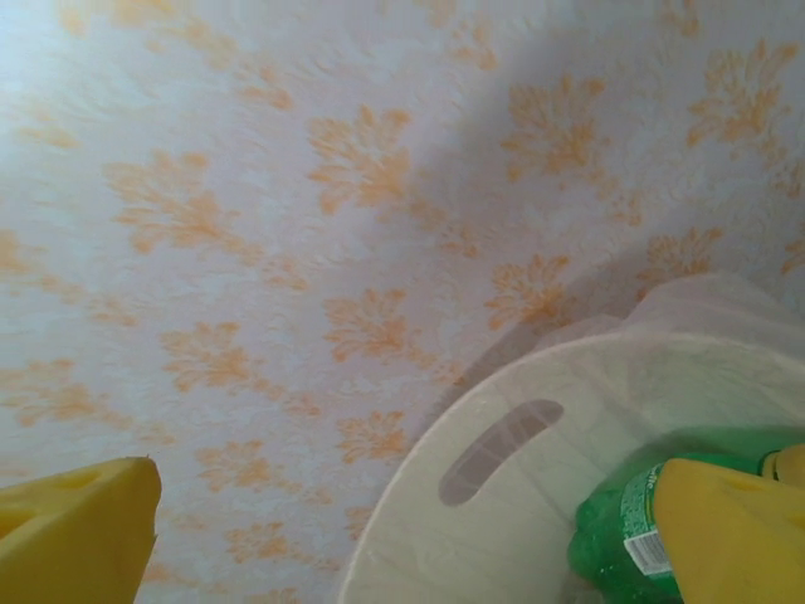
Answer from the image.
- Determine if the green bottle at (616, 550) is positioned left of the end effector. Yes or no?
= no
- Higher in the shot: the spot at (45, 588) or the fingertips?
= the fingertips
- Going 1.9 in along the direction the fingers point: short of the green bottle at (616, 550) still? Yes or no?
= yes
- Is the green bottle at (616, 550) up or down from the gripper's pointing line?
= down
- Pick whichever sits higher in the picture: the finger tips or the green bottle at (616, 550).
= the finger tips
